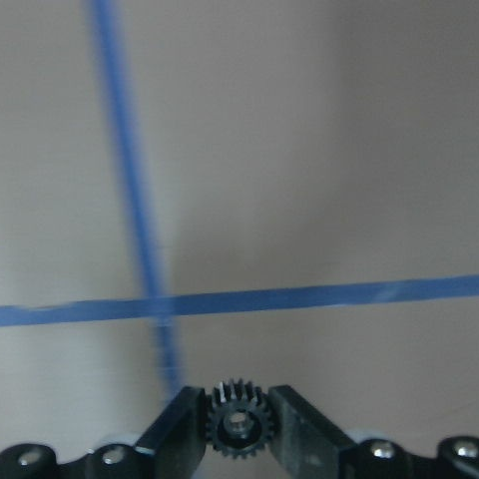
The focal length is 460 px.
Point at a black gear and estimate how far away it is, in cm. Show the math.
Location: (239, 426)
Opposite edges: (240, 379), (240, 456)
Size in the image = 456 - 379 = 77 px
Physical size ≈ 2.3 cm
Depth = focal length · physical size / size in the image = 460 · 2.3 / 77 = 13.7 cm
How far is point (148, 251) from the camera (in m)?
0.208
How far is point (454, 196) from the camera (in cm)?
19.8
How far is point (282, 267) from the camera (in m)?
0.207
